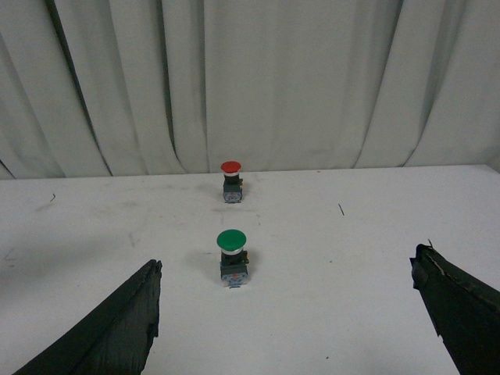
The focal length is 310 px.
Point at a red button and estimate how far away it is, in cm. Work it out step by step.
Pixel: (230, 167)
Edges: (221, 167), (241, 167)
Span in pixels = 241 - 221 = 20 px
Real span ≈ 3.7 cm
Depth = focal length · real span / span in pixels = 310 · 3.7 / 20 = 57.4 cm
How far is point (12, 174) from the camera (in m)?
0.713
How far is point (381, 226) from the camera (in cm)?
53.8
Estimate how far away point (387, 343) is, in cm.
35.4
